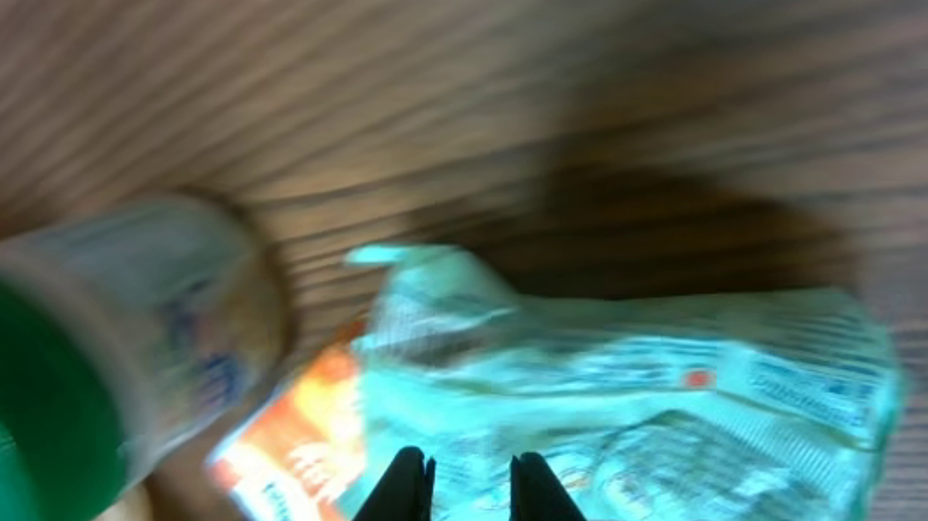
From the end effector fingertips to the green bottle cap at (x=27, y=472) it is 86 mm.
